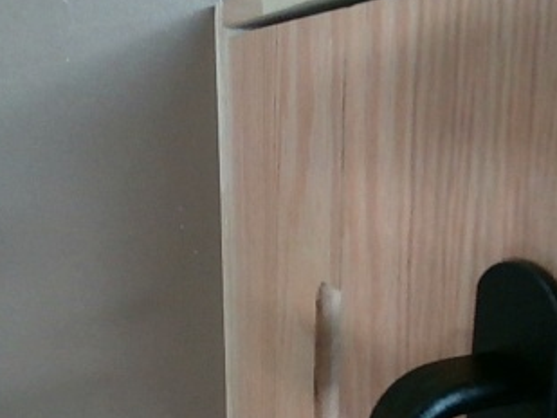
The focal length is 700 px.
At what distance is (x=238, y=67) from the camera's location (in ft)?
1.131

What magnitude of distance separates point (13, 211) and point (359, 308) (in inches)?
8.31

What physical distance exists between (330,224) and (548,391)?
11.7 centimetres

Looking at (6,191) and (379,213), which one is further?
(6,191)

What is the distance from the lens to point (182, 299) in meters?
0.391

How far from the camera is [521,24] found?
0.468 ft

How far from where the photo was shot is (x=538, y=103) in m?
0.138

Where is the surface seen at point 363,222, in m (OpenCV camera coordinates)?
(0.026, 0.005, 0.217)

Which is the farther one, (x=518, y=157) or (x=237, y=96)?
(x=237, y=96)

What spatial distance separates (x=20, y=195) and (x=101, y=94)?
0.216 feet

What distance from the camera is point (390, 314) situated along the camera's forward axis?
0.660ft

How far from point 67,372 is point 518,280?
0.297 metres

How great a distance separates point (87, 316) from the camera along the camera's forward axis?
1.230 feet

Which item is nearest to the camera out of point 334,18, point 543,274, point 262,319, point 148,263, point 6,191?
point 543,274

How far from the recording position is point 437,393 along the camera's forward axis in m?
0.135

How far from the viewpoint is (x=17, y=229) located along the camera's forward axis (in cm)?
35.7

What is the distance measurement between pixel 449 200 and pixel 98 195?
24.0cm

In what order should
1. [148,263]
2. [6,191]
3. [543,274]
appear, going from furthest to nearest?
1. [148,263]
2. [6,191]
3. [543,274]

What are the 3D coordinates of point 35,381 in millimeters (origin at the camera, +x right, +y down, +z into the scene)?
(-134, 94, 371)

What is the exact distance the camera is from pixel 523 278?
140 mm

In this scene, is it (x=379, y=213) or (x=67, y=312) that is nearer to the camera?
(x=379, y=213)

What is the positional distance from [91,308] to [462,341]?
0.257 metres

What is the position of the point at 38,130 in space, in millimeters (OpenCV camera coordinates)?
(-121, -39, 354)
